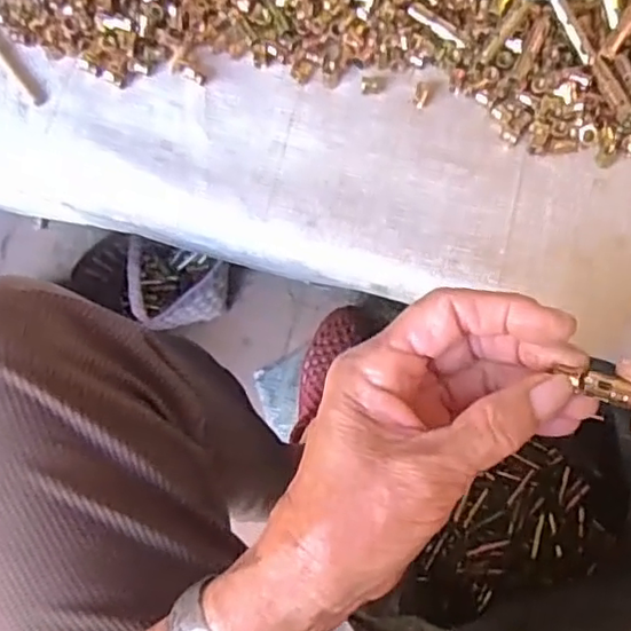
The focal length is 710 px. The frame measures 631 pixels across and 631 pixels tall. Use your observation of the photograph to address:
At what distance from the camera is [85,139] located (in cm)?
41.9

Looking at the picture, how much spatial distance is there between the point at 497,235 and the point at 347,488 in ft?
0.624

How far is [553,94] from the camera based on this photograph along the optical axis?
1.271 ft

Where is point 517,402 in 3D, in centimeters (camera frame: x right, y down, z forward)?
(7.2, 3.1, 24.3)

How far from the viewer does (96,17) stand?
42.8cm

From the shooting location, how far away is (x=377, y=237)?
0.383 meters

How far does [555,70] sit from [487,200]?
0.082m

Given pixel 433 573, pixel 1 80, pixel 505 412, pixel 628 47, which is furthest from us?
pixel 433 573

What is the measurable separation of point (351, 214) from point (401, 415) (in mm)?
162

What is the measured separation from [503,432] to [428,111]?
0.224 m

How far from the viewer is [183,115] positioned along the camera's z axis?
1.370ft

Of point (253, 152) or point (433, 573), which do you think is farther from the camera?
point (433, 573)

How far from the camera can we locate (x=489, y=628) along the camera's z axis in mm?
536

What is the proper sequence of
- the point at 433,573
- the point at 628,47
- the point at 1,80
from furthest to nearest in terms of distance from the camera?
the point at 433,573 > the point at 1,80 > the point at 628,47

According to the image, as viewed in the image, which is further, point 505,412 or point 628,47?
point 628,47

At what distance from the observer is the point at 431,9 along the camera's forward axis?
407mm

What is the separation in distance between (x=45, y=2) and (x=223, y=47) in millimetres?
103

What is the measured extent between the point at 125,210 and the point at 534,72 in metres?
0.238

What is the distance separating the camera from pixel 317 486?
24.8cm

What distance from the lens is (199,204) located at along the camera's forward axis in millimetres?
400

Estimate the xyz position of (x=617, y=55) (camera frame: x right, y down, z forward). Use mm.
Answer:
(165, -140, 383)

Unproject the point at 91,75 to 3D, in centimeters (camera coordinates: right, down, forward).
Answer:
(-12.3, -13.3, 43.1)

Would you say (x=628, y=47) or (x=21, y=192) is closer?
(x=628, y=47)
